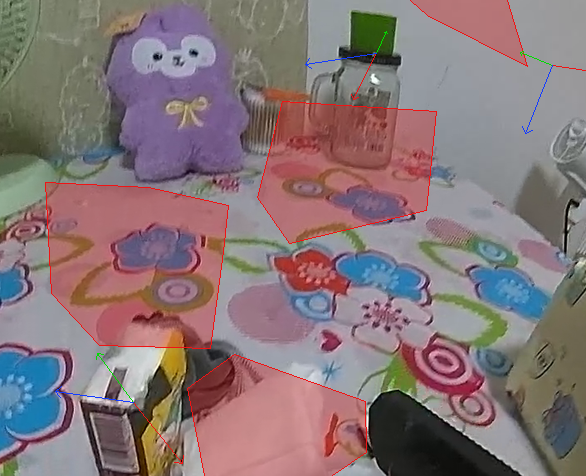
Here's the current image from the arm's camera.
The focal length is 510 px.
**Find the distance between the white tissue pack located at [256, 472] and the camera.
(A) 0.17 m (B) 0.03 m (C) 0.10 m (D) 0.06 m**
A

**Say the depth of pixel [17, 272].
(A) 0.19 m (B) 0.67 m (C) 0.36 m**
C

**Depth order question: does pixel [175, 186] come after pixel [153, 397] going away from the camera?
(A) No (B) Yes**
B

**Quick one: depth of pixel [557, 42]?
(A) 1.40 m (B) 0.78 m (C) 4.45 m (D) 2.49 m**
B

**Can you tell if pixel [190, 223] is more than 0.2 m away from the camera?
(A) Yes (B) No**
A

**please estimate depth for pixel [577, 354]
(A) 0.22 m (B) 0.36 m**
A

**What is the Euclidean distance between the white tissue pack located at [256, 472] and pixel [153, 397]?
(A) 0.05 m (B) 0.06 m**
A

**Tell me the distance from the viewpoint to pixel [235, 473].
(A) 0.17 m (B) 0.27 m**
A

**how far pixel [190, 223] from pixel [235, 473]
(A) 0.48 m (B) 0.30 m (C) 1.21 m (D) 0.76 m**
B

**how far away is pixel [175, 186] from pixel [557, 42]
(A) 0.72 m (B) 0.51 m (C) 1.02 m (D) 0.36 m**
A

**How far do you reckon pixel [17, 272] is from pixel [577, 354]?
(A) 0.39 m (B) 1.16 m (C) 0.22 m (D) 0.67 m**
A

